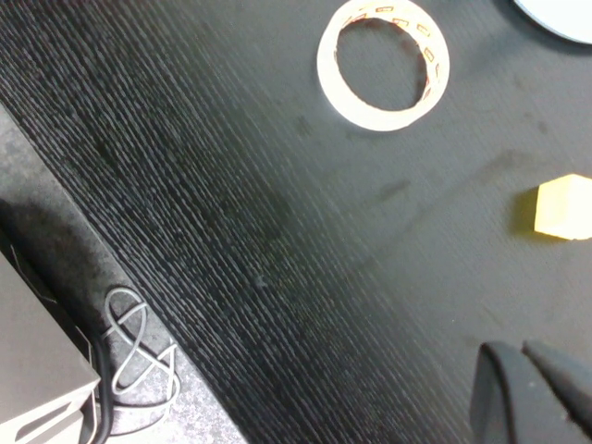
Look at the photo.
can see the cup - No.
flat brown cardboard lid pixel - Not in view.
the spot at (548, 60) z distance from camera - 47.3 centimetres.
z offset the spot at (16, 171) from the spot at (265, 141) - 77.6 centimetres.
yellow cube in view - Yes.
